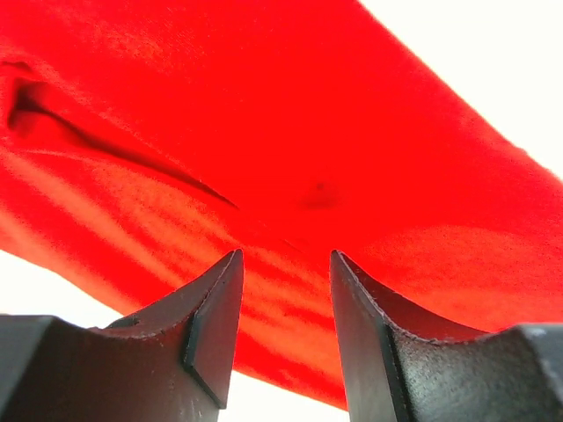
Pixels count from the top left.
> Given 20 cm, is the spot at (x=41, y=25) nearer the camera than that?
yes
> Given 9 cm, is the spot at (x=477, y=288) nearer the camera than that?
no
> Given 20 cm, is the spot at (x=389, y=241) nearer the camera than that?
yes
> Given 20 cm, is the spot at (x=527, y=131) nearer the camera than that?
yes
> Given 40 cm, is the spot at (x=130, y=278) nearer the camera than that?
yes
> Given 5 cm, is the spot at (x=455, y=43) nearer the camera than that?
no
